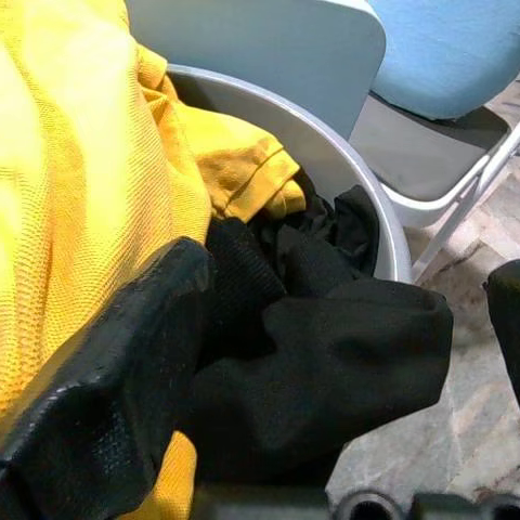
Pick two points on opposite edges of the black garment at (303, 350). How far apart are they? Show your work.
True span ~ 6.0 cm
Edge pixels: (280, 300), (345, 441)
Span in pixels = sqrt((345 - 280)**2 + (441 - 300)**2) = 155 px
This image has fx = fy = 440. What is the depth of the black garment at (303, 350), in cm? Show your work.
Distance = focal length * true span / span in pixels = 440 * 6.0 / 155 = 17.0 cm
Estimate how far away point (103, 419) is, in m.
0.060
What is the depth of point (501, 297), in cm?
9.9
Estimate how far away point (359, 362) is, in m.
0.157
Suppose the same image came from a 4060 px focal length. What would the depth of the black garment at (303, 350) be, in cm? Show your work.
Distance = focal length * true span / span in pixels = 4060 * 6.0 / 155 = 157.2 cm
